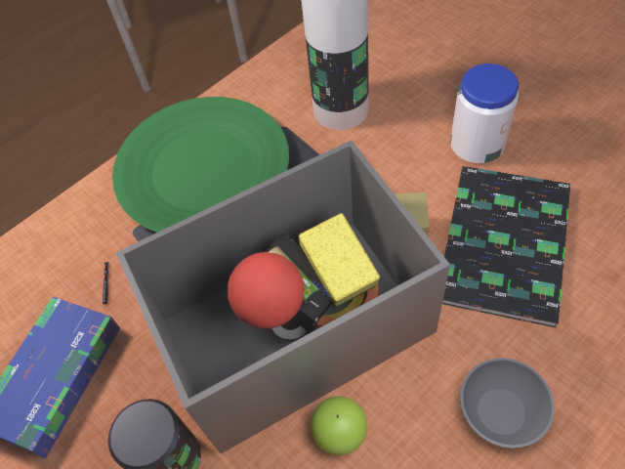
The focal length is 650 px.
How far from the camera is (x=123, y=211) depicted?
0.95 metres

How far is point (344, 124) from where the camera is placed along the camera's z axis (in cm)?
99.5

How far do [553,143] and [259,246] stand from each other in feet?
1.54

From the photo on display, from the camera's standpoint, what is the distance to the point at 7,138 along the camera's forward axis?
7.642ft

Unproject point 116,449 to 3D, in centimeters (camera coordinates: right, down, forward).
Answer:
(-19.8, 21.8, 65.4)

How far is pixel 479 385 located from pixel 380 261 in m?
0.21

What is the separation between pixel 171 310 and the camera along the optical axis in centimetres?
83.7

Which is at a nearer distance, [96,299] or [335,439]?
[335,439]

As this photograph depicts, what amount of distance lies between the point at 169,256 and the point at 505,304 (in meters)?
0.42

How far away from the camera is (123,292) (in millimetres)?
879

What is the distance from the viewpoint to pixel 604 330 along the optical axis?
2.615ft

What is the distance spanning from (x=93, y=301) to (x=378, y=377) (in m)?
0.40

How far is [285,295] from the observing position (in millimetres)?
651

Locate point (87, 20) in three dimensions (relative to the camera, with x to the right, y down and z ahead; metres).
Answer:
(-0.925, -0.881, 2.655)

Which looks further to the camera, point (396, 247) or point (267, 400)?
point (396, 247)

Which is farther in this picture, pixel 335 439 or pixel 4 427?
pixel 4 427

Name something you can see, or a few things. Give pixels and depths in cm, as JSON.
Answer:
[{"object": "box", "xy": [52, 373], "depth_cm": 78.4}, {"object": "sponge", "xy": [339, 260], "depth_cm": 72.8}, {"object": "jar", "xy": [483, 112], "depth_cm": 85.8}, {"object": "book", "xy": [508, 245], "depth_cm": 85.8}]

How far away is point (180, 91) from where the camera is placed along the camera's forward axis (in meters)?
2.39
